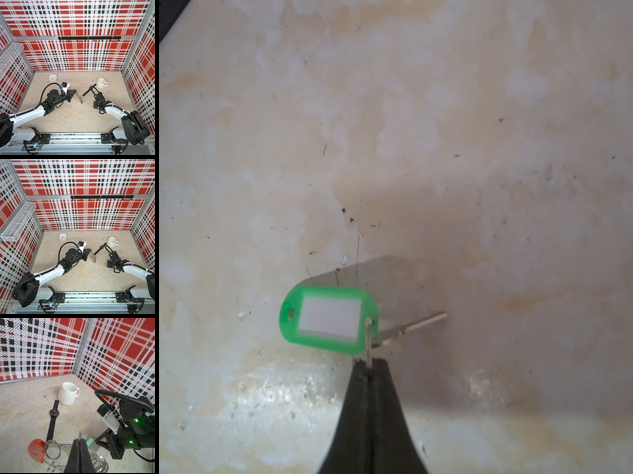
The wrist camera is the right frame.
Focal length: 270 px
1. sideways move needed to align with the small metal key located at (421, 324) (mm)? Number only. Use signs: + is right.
23
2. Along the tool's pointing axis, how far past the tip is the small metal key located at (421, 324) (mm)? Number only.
23
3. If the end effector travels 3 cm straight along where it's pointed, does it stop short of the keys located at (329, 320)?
no
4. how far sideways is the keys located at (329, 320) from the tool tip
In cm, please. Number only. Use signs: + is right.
-1.4
